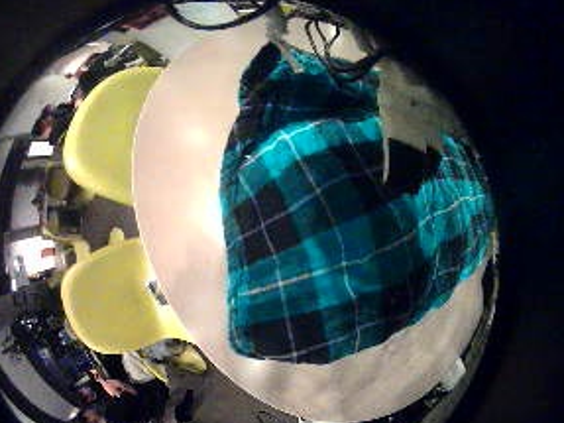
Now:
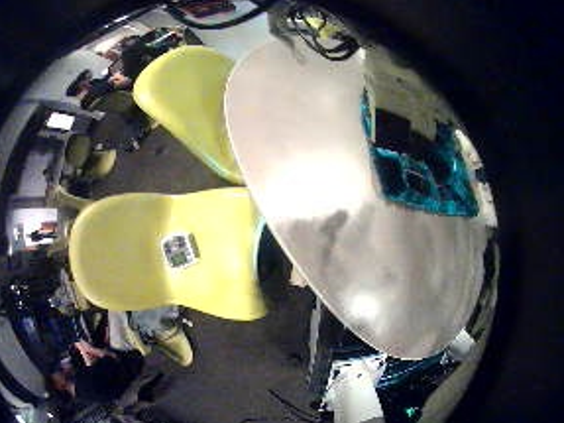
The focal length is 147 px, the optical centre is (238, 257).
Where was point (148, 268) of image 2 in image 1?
[138, 310]
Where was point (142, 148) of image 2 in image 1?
hidden
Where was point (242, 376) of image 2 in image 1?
hidden
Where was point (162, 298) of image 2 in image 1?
[156, 335]
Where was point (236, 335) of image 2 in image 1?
hidden
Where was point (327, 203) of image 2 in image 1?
hidden
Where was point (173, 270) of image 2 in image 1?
[162, 307]
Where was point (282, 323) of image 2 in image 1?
hidden
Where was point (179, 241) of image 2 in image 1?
hidden
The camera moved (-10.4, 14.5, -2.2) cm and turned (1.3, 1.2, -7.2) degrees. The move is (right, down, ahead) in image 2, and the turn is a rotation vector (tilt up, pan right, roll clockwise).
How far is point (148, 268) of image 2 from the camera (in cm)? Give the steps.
Match in image 1: (138, 310)
Lens distortion: too large to triangulate
Depth by eye ≈ 57.8 cm
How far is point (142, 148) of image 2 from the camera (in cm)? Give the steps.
Match in image 1: hidden, so can't triangulate
Depth by eye ≈ 128.0 cm
